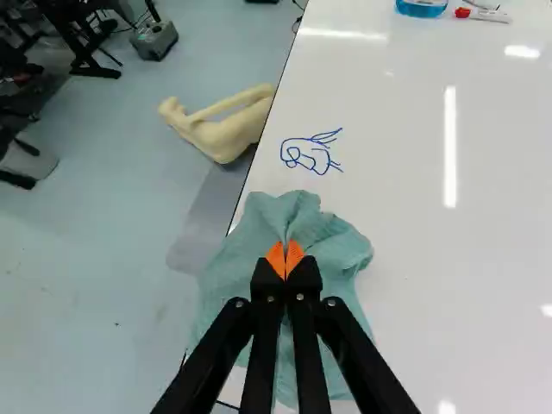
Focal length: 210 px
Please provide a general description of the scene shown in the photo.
A gripper with black arms and orange tips is holding a cloth at the edge of a glossy white surface that bears a small line drawing. A pale, limb-shaped object is visible beyond the edge of the surface, above a light-coloured floor. Dark equipment stands on the floor in the background.
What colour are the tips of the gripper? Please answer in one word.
Orange
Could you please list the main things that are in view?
In view are a gripper, a cloth, a glossy white surface with a drawing on it, a marker with a red end, a container of blue material, a pale limb-shaped object and some dark equipment on the floor.
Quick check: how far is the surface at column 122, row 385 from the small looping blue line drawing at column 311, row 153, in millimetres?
1269 mm
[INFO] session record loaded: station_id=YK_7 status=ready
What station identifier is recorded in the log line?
The recorded station identifier is YK_7.
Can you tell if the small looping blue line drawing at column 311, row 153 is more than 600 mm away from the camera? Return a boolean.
false
